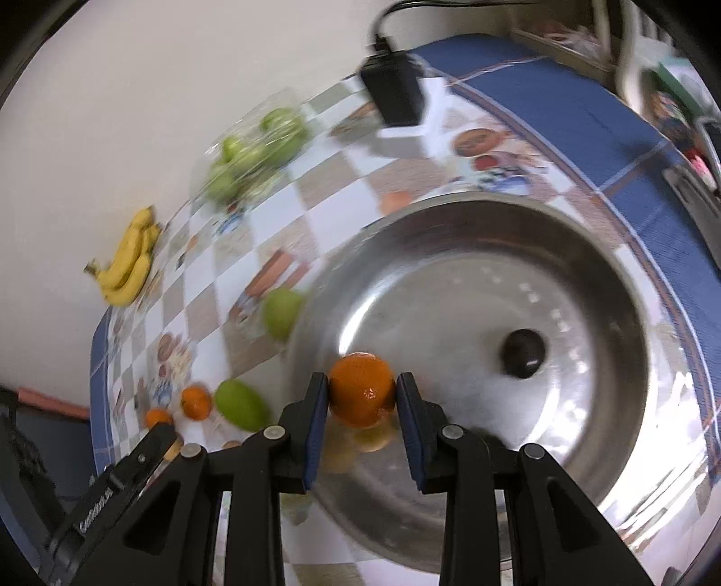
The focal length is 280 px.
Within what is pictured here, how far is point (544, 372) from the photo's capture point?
0.139 metres

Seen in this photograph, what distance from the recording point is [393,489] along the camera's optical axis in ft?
0.500

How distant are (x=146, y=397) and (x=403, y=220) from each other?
414 millimetres

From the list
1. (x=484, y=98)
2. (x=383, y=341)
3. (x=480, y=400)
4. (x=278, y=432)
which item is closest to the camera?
(x=278, y=432)

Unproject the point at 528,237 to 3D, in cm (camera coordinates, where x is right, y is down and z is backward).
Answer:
(11.0, -4.7, -15.0)

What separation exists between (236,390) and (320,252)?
0.444 feet

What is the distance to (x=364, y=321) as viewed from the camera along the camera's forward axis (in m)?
0.195

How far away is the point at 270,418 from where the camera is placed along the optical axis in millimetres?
202

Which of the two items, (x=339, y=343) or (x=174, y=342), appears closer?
(x=339, y=343)

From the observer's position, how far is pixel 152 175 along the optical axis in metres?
0.350

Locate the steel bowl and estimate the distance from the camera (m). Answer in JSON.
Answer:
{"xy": [586, 280], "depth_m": 0.128}

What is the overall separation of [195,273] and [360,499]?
0.322 metres

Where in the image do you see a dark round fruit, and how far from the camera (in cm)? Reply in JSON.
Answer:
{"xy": [524, 353], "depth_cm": 12.8}

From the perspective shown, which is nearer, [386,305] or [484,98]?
[386,305]

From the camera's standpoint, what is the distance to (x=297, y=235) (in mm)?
253

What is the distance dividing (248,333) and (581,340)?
0.878 ft

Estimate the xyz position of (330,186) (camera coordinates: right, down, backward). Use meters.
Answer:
(-0.029, -0.124, -0.257)

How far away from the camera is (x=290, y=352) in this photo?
7.00 inches

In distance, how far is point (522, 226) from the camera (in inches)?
5.87

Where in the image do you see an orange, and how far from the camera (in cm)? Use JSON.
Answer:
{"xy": [361, 383], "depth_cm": 11.4}
